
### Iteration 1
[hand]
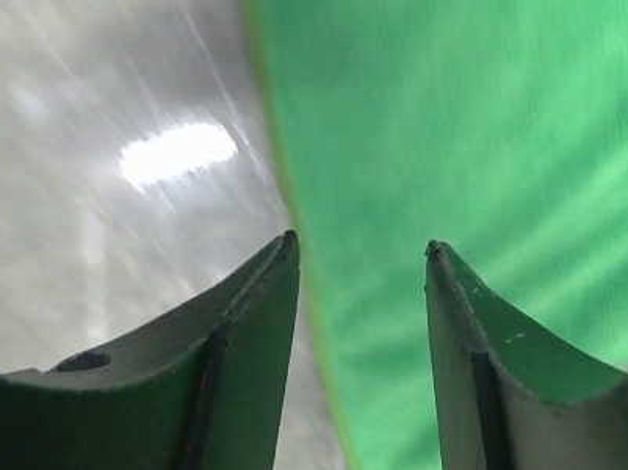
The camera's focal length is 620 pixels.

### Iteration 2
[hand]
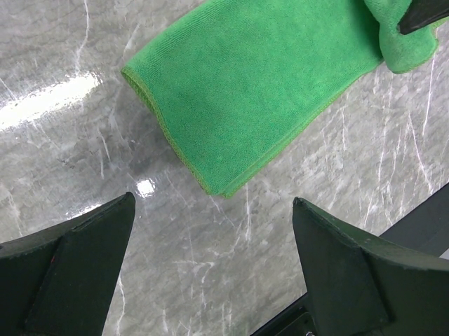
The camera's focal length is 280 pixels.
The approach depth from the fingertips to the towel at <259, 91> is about 14.2 centimeters.
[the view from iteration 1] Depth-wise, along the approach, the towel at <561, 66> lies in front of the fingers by 10.2 centimeters.
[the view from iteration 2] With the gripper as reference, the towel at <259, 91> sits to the right.
